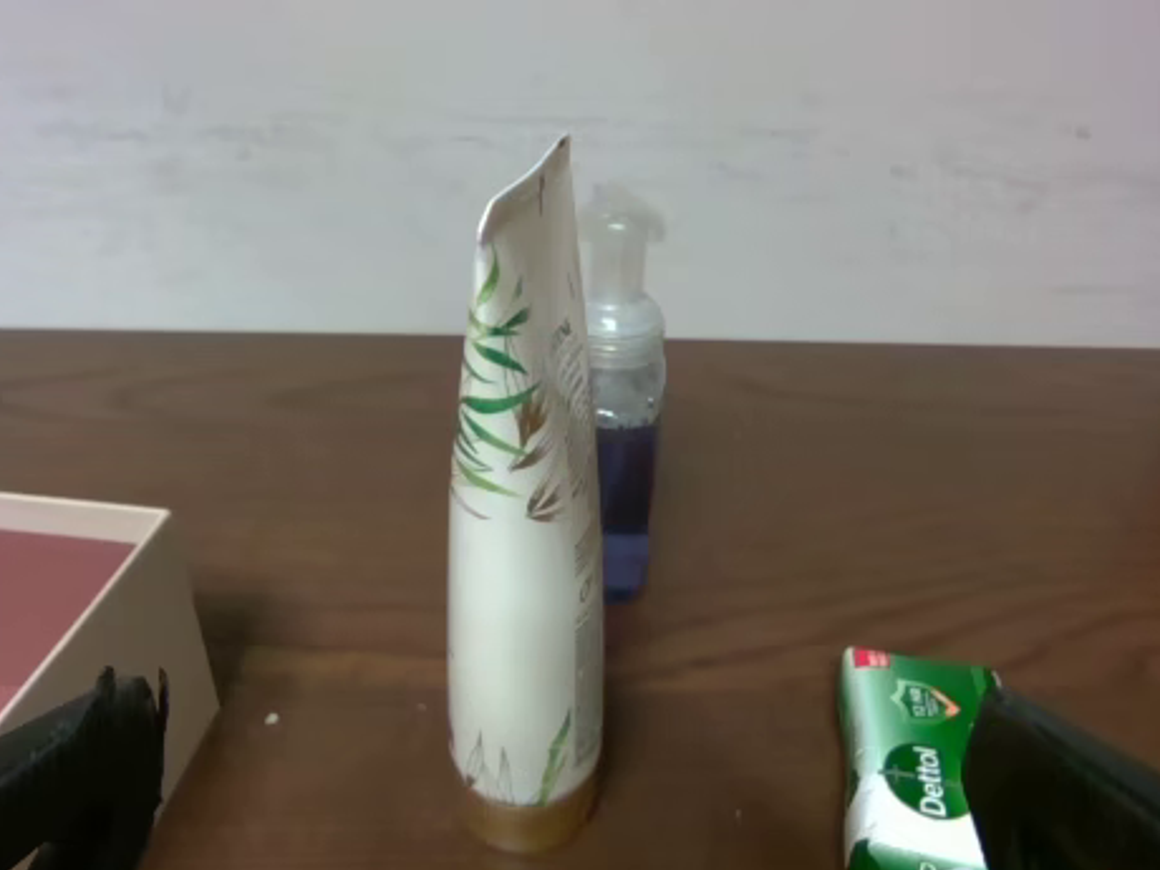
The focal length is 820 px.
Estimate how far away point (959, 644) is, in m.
0.352
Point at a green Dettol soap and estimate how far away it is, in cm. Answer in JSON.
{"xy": [911, 697], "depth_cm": 29.0}
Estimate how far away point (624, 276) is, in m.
0.328
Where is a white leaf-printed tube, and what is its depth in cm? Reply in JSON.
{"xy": [525, 505], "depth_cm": 19.9}
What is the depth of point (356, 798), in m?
0.277
